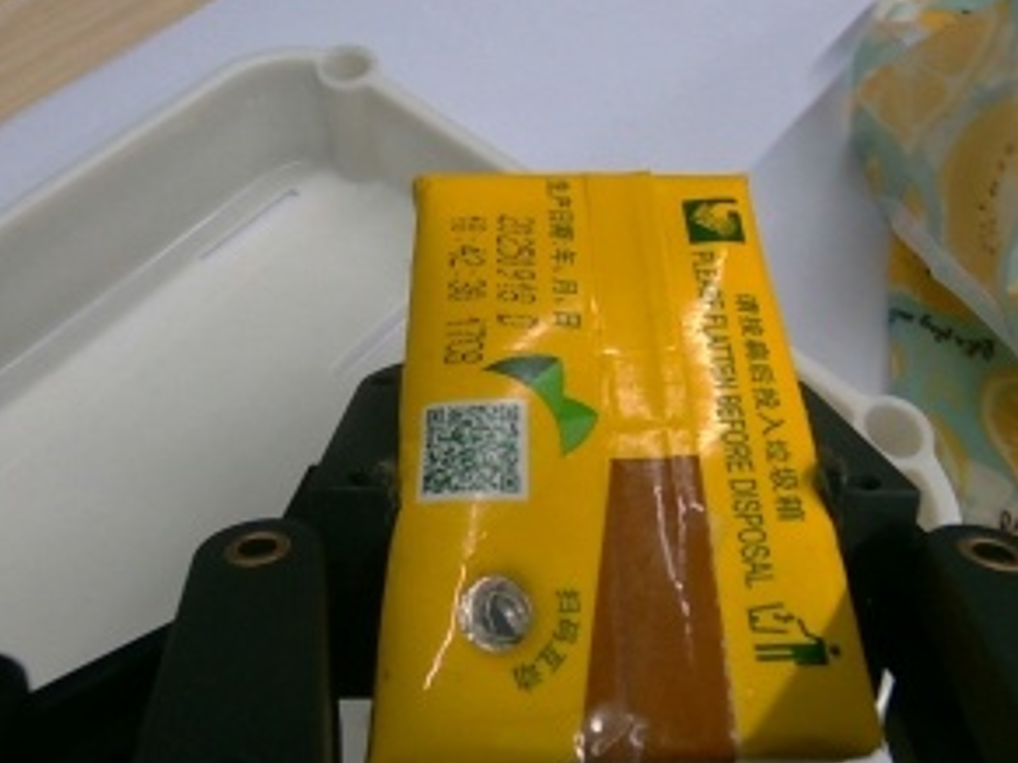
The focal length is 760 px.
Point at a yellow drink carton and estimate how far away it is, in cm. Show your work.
Pixel: (624, 481)
Edge pixels: (400, 476), (813, 476)
Apparent size = 813 - 400 = 413 px
Real size ≈ 4.3 cm
Depth = focal length * real size / apparent size = 760 * 4.3 / 413 = 7.9 cm
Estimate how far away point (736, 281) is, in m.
0.092
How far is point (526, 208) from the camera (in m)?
0.096
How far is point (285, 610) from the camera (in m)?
0.062
